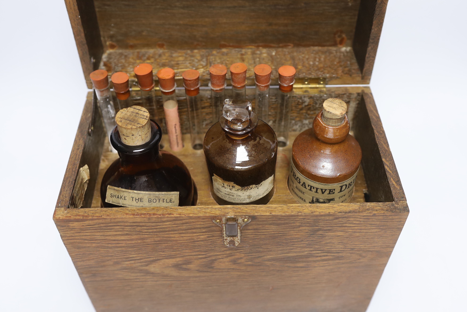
The paper-wrapped test tube at pixel (x=170, y=107) and the cork stopper at pixel (x=133, y=125) are 160 mm apart.
In reality, the paper-wrapped test tube at pixel (x=170, y=107) is 17 mm wide.
A grasp on the glass test tube at pixel (x=148, y=91) requires a jaw opening of about 15 mm.
The breadth of the cork stopper at pixel (x=133, y=125) is about 32 mm.
